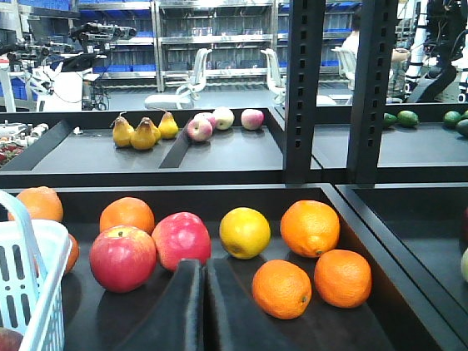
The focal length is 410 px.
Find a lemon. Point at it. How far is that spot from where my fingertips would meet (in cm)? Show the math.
Where the fingertips would meet: pixel (202, 291), depth ≈ 12.0 cm
Lemon: pixel (245, 228), depth ≈ 65.5 cm
Ahead = object depth − fingertip depth = 65.5 − 12.0 = 53.5 cm
Right of the fingertips ≈ 6.9 cm
Down from the fingertips ≈ 3.3 cm
Total distance = √(ahead² + right² + down²) = √(53.5² + 6.9² + 3.3²) = 54.0 cm
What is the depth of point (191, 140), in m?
1.391
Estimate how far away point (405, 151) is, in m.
1.223
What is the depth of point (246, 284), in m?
0.624
